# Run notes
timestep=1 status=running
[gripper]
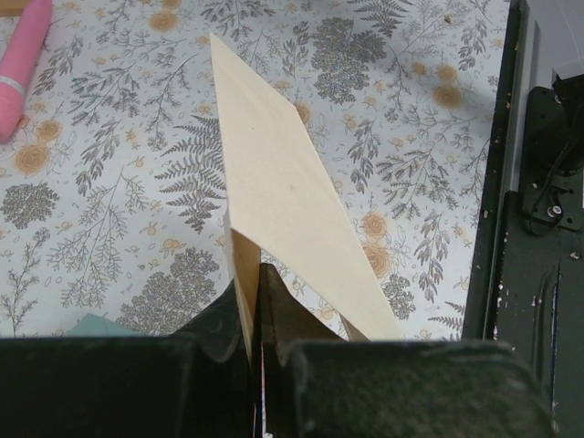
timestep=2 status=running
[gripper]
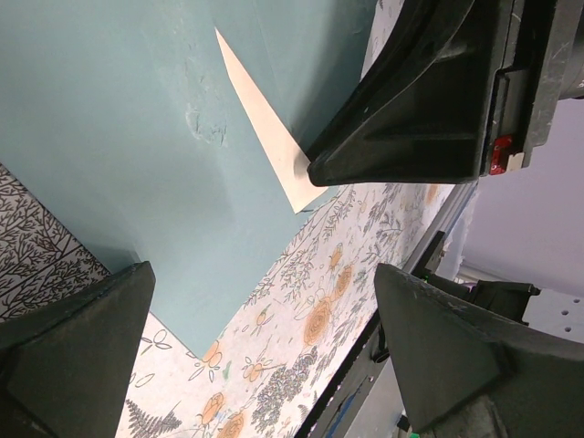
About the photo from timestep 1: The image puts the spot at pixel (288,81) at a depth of 0.523 m.
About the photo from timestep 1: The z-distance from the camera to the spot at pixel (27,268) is 0.394 m.
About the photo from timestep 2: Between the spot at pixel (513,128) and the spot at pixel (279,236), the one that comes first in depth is the spot at pixel (513,128).
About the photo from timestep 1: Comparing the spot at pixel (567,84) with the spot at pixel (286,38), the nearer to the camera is the spot at pixel (567,84).
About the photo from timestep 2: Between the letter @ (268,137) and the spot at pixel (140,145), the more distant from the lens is the letter @ (268,137).
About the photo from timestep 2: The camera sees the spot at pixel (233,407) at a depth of 0.242 m.
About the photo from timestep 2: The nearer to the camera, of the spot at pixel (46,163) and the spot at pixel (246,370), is the spot at pixel (46,163).
